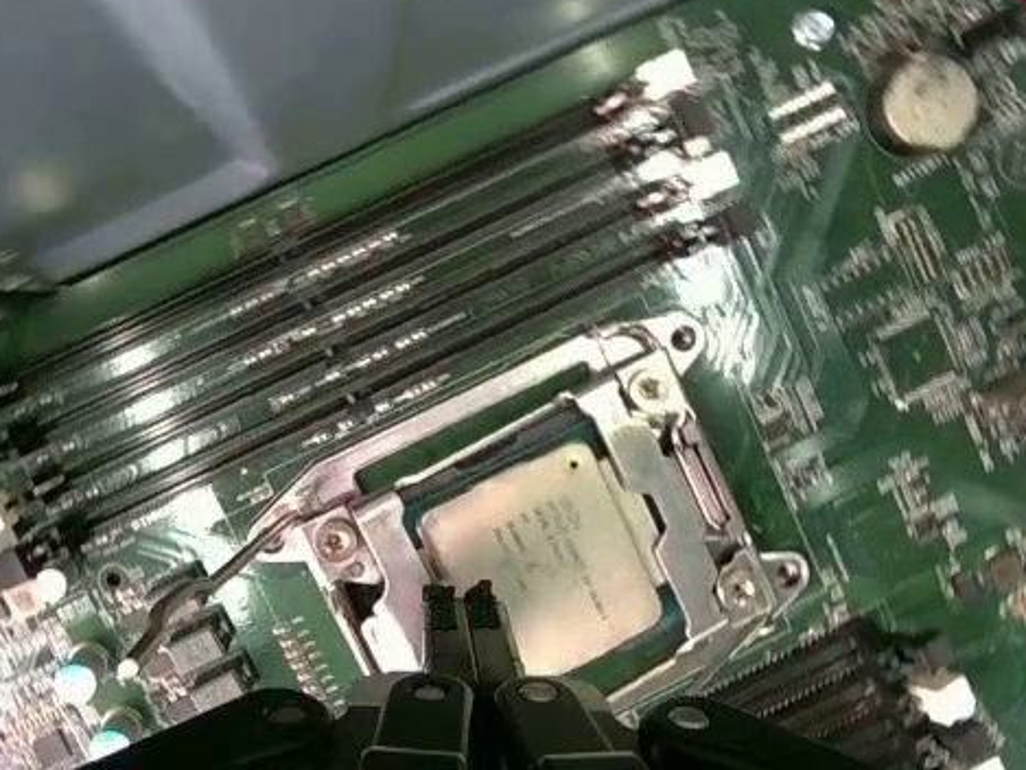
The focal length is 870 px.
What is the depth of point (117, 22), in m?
0.078
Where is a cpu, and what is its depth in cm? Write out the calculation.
Pixel: (558, 547)
Opposite edges: (498, 475), (593, 660)
Size in the image = sqrt((593 - 498)^2 + (660 - 475)^2) = 208 px
Actual size ≈ 4.4 cm
Distance from the camera = focal length * actual size / size in the image = 870 * 4.4 / 208 = 18.4 cm
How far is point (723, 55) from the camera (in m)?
0.182
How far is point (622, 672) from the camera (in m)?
0.181
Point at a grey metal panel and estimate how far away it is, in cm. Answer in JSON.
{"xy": [162, 55], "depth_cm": 9.1}
